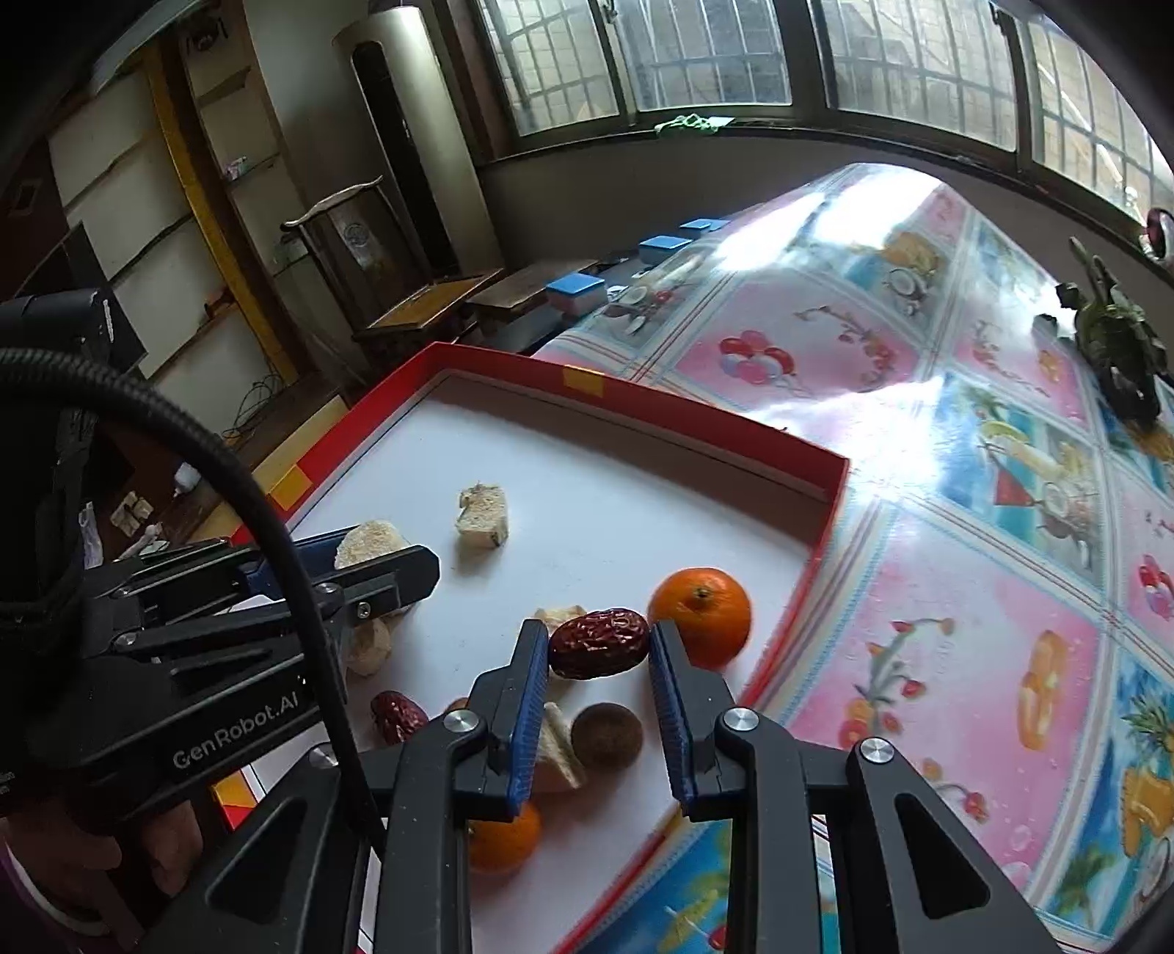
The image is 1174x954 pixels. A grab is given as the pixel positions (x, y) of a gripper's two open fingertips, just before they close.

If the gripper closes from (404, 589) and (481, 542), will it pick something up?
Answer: No

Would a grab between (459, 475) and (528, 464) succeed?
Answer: No

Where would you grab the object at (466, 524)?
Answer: [[444, 550], [534, 498]]

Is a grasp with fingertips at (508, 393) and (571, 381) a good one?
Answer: No

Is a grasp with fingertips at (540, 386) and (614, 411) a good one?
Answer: No

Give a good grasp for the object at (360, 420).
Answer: [[763, 584], [833, 619]]

